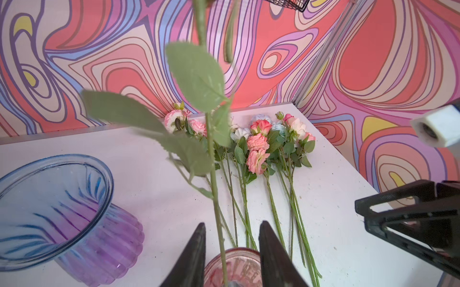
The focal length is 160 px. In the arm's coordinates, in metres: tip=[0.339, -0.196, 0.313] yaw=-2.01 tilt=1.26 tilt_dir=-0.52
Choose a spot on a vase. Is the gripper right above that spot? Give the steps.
Vase: at (103, 247)
Going straight down, the gripper lands: below the image
Error right in the image ≈ -0.125 m
Error up in the image ≈ 0.027 m
Image right, in the arm's axes = (cos(yaw), sin(yaw)) = (cos(-2.01), sin(-2.01)) = (-0.425, -0.905)
Image up, in the arm's axes = (-sin(yaw), cos(yaw)) = (0.905, -0.425)
Move = error right × image right + error up × image up = -0.125 × (-0.425, -0.905) + 0.027 × (0.905, -0.425) = (0.078, 0.102) m
Target = tip + move = (0.339, -0.196) + (0.078, 0.102) = (0.417, -0.094) m
Length of the move = √(0.078² + 0.102²) = 0.128 m
Lined up (within 0.02 m)? 0.128 ≥ 0.02, so no
